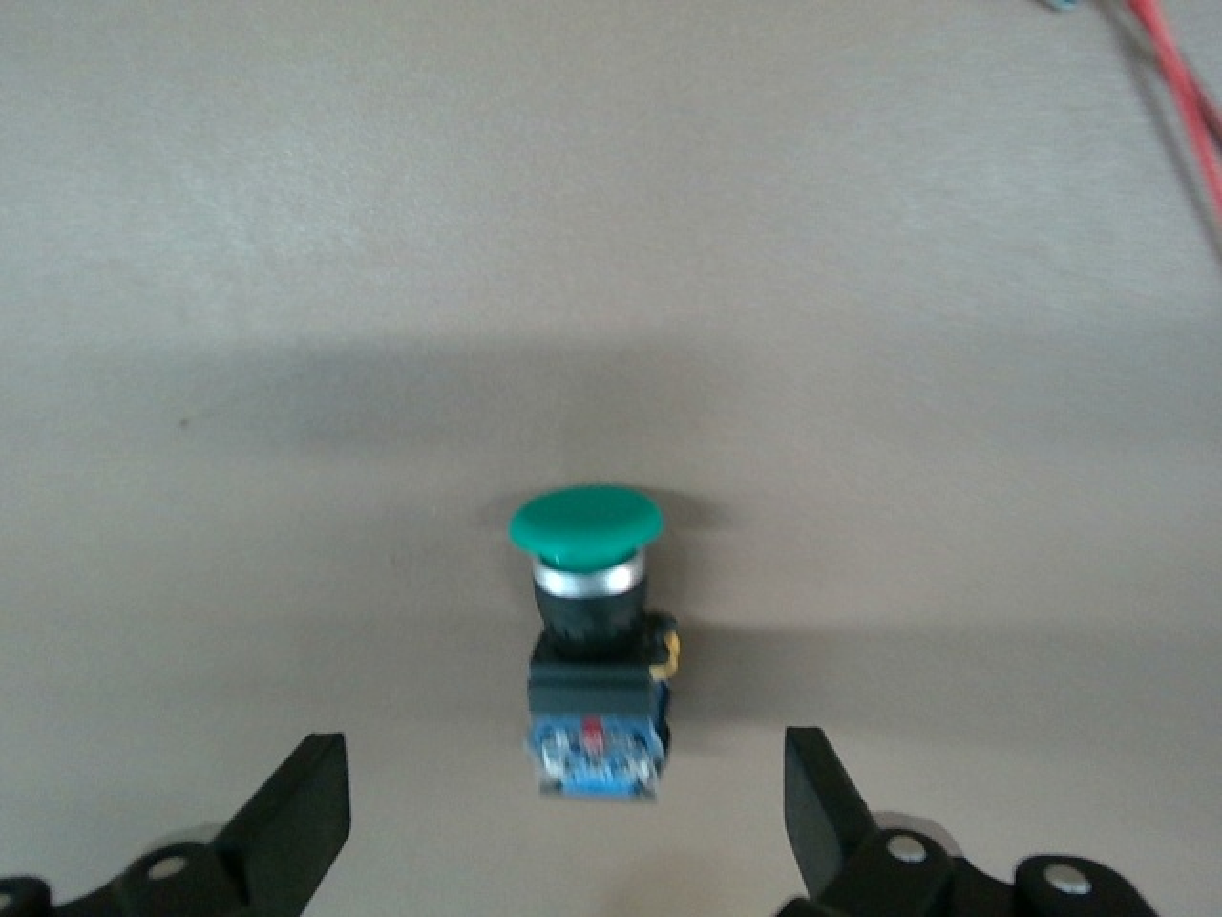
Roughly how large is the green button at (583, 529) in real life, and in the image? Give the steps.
Physical size ≈ 3.7 cm
Edges: (510, 529), (661, 529)
Size in the image = 661 - 510 = 151 px
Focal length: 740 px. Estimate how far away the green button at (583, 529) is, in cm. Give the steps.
Distance from the camera = focal length × physical size / size in the image = 740 × 3.7 / 151 = 18.1 cm
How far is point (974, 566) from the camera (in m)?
0.194
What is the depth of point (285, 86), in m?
0.191
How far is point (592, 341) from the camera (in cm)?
19.5
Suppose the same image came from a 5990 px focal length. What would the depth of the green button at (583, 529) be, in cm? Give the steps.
Distance from the camera = focal length × physical size / size in the image = 5990 × 3.7 / 151 = 146.8 cm
